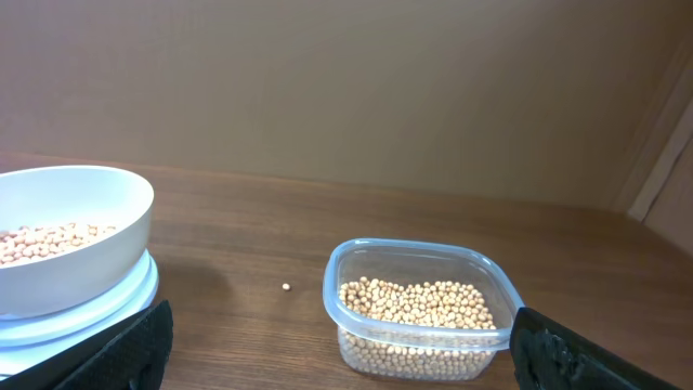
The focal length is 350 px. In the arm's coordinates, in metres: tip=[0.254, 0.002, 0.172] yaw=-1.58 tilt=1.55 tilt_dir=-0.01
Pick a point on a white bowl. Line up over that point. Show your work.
White bowl: pixel (82, 194)
Spot straight below the gripper: below the picture
Gap right in the picture ~ -0.257 m
Gap up in the picture ~ 0.246 m
Picture right, in the arm's axes = (cos(yaw), sin(yaw)) = (cos(-1.58), sin(-1.58)) = (-0.009, -1.000)
Picture up, in the arm's axes = (-sin(yaw), cos(yaw)) = (1.000, -0.009)
Move = gap right * picture right + gap up * picture up = -0.257 * (-0.009, -1.000) + 0.246 * (1.000, -0.009) = (0.248, 0.255) m
Goal = tip + move = (0.254, 0.002) + (0.248, 0.255) = (0.502, 0.257) m
Distance to move = sqrt(0.248**2 + 0.255**2) = 0.356 m
Lined up before the move (within 0.02 m)? 0.356 >= 0.02, so no
